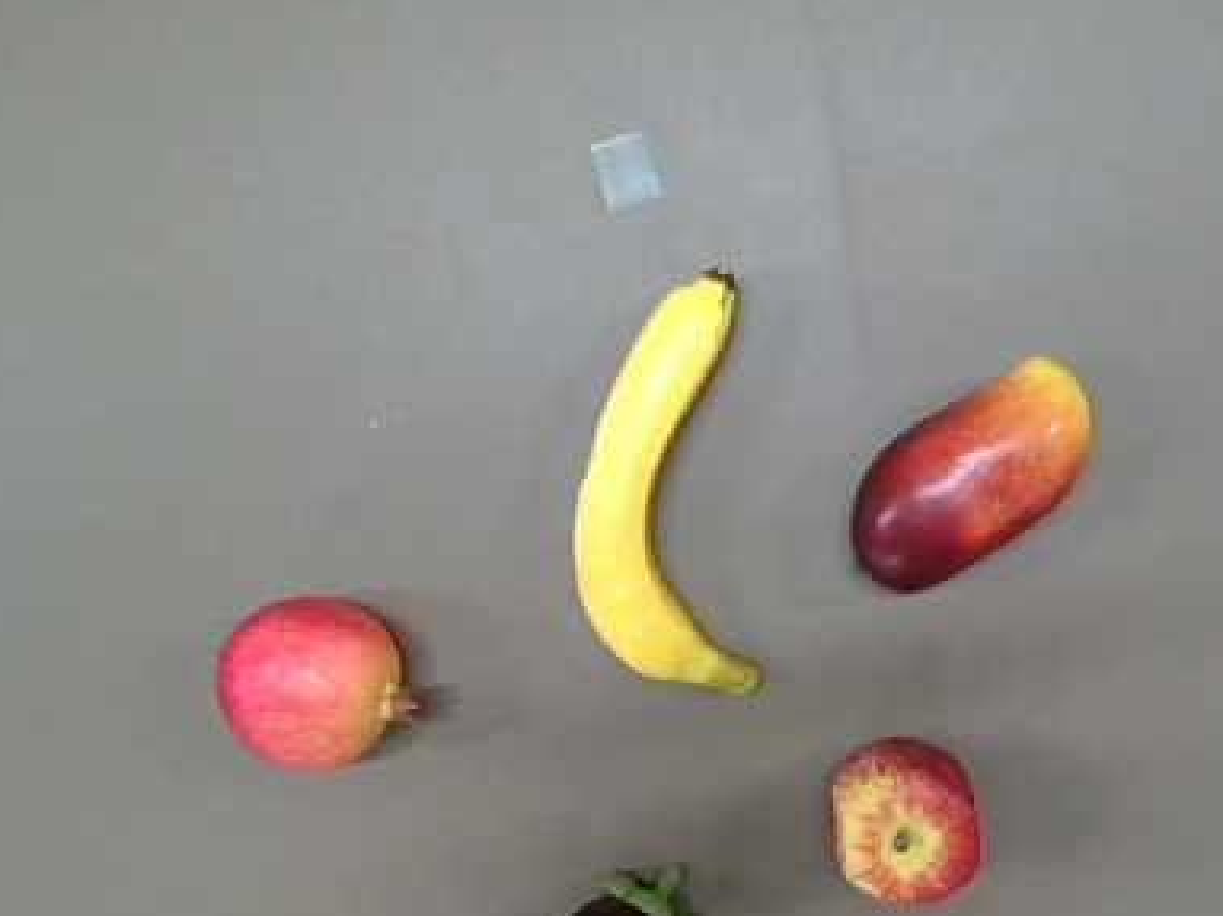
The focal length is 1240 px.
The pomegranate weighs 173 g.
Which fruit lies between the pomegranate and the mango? The banana
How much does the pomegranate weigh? 173 g
The apple seen at (905,825): how wide, in metres? Leave out the unit. 0.061
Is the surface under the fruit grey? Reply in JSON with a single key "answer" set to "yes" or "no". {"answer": "yes"}
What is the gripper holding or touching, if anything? No gripper is visible in the photo, and nothing is seen being held.
